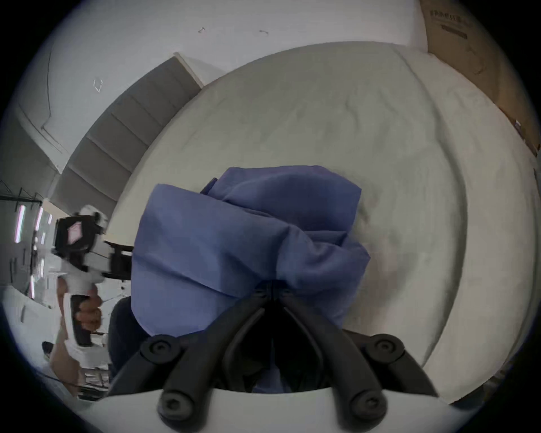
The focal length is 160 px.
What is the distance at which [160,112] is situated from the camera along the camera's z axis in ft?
2.120

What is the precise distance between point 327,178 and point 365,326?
112 millimetres

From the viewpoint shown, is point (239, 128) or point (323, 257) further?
point (239, 128)

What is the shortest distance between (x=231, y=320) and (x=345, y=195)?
0.370ft

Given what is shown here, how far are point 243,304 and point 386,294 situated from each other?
9.5 cm

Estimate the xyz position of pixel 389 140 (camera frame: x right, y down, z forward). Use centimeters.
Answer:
(12.5, -8.0, 12.5)

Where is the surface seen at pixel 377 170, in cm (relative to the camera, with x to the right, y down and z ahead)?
(9.6, -4.2, 11.9)

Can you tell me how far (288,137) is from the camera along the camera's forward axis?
18.1 cm

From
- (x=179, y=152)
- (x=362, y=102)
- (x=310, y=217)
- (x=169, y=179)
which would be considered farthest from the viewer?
(x=179, y=152)

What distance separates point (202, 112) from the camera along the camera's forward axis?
0.405 meters

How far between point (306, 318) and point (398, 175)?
0.134 m

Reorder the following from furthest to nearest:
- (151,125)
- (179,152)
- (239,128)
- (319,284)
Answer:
(151,125) > (179,152) > (239,128) > (319,284)

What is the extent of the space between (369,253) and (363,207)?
0.036 metres

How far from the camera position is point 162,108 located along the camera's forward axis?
652mm

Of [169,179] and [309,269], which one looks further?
[169,179]

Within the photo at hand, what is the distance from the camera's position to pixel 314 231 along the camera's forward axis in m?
0.112

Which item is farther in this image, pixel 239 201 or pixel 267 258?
pixel 239 201

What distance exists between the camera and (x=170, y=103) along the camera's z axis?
0.686 meters

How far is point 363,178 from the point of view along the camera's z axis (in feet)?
0.400

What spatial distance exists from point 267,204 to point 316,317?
86 millimetres

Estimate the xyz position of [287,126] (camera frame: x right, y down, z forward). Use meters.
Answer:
(0.023, -0.121, 0.192)

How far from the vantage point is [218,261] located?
0.372ft

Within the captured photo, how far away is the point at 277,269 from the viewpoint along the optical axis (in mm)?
105
